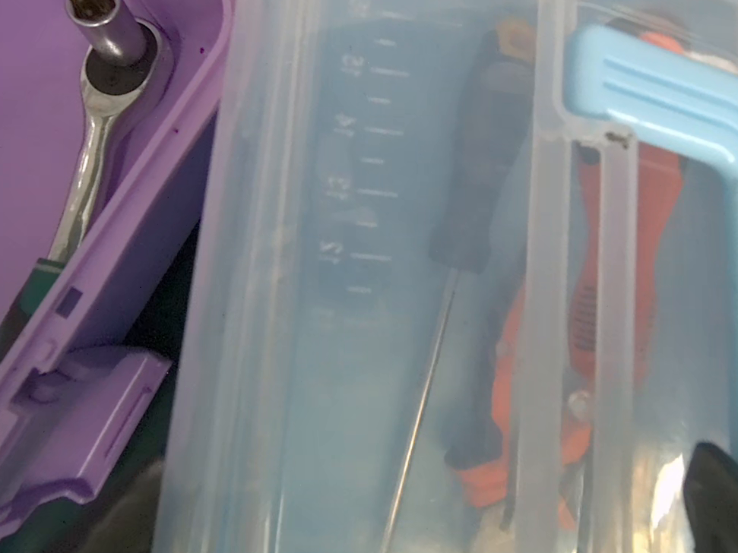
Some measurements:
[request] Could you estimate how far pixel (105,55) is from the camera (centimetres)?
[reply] 19.1 cm
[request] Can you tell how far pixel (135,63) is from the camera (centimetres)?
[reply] 19.8 cm
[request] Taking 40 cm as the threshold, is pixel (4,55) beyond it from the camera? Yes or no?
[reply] no
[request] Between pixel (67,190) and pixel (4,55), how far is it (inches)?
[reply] 2.2 in
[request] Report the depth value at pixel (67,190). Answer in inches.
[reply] 8.2 in
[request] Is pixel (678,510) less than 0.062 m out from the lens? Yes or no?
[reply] no
